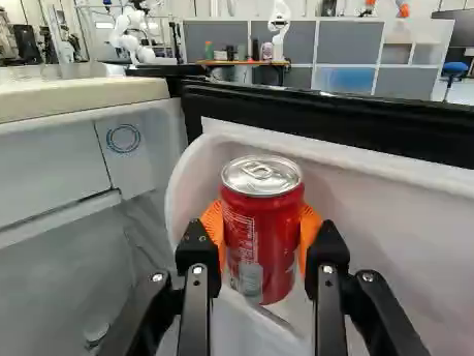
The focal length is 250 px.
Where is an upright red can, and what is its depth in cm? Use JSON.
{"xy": [261, 225], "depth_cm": 16.2}
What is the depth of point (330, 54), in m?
3.291
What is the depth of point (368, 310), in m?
0.113
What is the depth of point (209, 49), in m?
3.004
